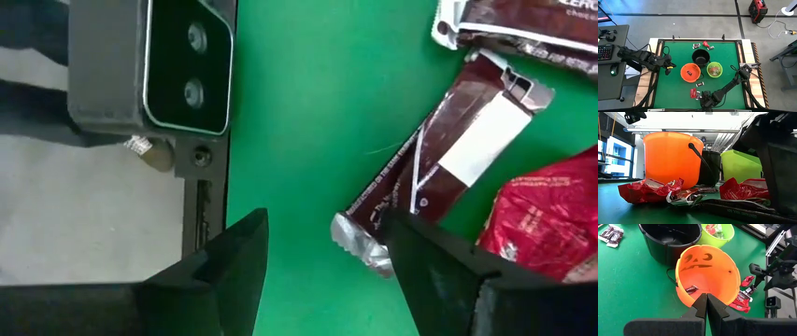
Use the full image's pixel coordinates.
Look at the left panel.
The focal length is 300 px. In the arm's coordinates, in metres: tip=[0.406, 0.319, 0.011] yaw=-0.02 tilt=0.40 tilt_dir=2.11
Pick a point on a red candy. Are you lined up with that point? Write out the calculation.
Red candy: pixel (551, 219)
Going straight down, the gripper lands at: (334, 218)
Gap right in the picture: about 0.068 m
Gap up in the picture: about 0.003 m
Picture right, in the arm's axes = (cos(yaw), sin(yaw)) = (cos(-0.02), sin(-0.02)) = (1.000, -0.020)
Picture up, in the arm's axes = (-sin(yaw), cos(yaw)) = (0.020, 1.000)
Move = gap right * picture right + gap up * picture up = 0.068 * (1.000, -0.020) + 0.003 * (0.020, 1.000) = (0.068, 0.002) m
New position = tip + move = (0.406, 0.319) + (0.068, 0.002) = (0.474, 0.321) m
Length of the move = sqrt(0.068^2 + 0.002^2) = 0.068 m
Lined up (within 0.02 m)? 0.068 >= 0.02, so no
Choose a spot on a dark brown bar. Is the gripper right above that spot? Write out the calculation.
Dark brown bar: pixel (439, 162)
Going straight down, the gripper lands at: (334, 218)
Gap right in the picture: about 0.036 m
Gap up in the picture: about 0.021 m
Picture right, in the arm's axes = (cos(yaw), sin(yaw)) = (cos(-0.02), sin(-0.02)) = (1.000, -0.020)
Picture up, in the arm's axes = (-sin(yaw), cos(yaw)) = (0.020, 1.000)
Move = gap right * picture right + gap up * picture up = 0.036 * (1.000, -0.020) + 0.021 * (0.020, 1.000) = (0.036, 0.020) m
New position = tip + move = (0.406, 0.319) + (0.036, 0.020) = (0.442, 0.339) m
Length of the move = sqrt(0.036^2 + 0.020^2) = 0.041 m
Lined up (within 0.02 m)? 0.041 >= 0.02, so no
